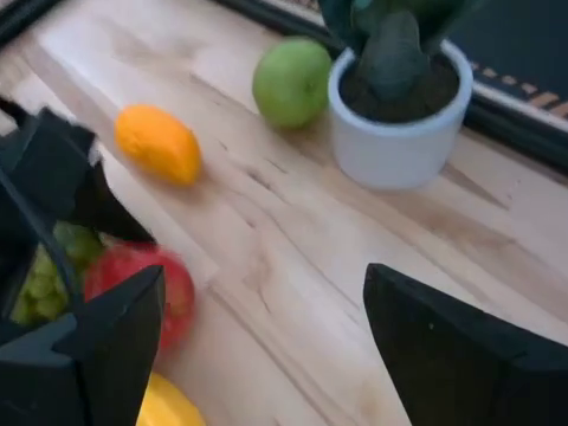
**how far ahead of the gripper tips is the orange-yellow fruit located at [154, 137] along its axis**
24.6 centimeters

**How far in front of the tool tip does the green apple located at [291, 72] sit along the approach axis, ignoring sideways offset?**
24.0 centimeters

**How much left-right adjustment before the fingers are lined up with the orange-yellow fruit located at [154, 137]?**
left by 7.9 centimeters

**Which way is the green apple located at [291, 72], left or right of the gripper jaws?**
right

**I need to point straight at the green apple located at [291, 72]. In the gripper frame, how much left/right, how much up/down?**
right by 3.8 centimeters, then up by 5.5 centimeters

